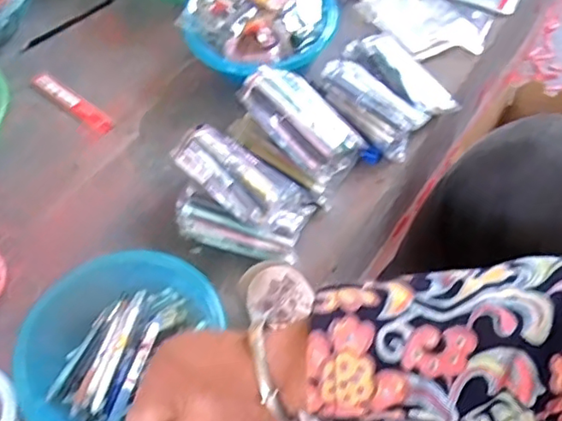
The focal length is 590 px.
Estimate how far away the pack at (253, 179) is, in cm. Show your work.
Endpoints: (180, 142), (303, 227)
Actual size ~ 19.0 cm
Size in pixels = sqrt((303 - 180)**2 + (227 - 142)**2) = 150 px
Distance from the camera = focal length * actual size / size in pixels = 590 * 19.0 / 150 = 74.7 cm
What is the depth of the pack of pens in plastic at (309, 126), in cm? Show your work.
Endpoints: (252, 73), (348, 171)
Actual size ~ 18.3 cm
Size in pixels = sqrt((348 - 252)**2 + (171 - 73)**2) = 137 px
Distance from the camera = focal length * actual size / size in pixels = 590 * 18.3 / 137 = 78.8 cm
